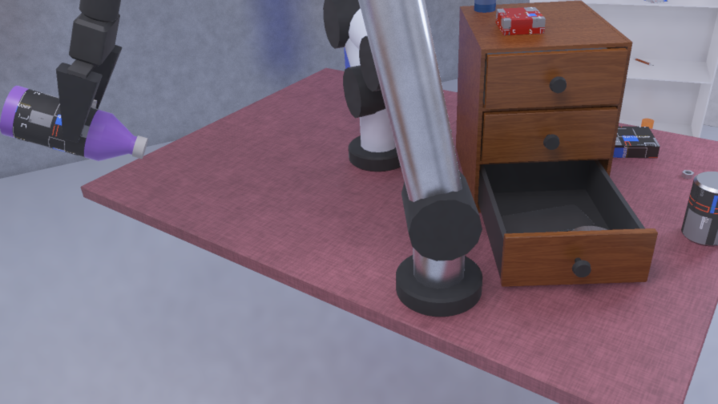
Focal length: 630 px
Length of the straight line joining the bottle @ <46, 127> and the box @ <520, 21>?
770 mm
From the camera, how far is the box @ <520, 21>?
1091 mm
Say which is nearer to the lens: the phone @ <546, 220> or the bottle @ <46, 127>.
The bottle
Depth-wise, which is further back, pixel <461, 159> or pixel <308, 271>?
Pixel <461, 159>
